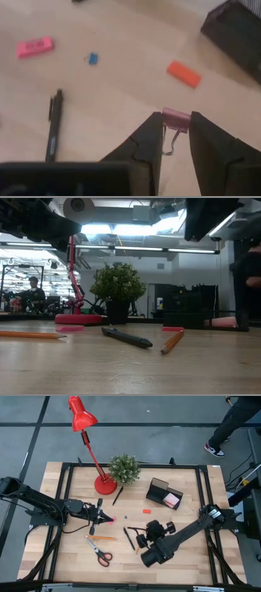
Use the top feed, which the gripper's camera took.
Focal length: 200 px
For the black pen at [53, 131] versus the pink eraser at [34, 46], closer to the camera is the black pen.
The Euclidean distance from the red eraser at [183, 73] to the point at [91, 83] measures 13 centimeters.
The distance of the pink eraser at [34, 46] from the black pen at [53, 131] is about 13 centimeters.
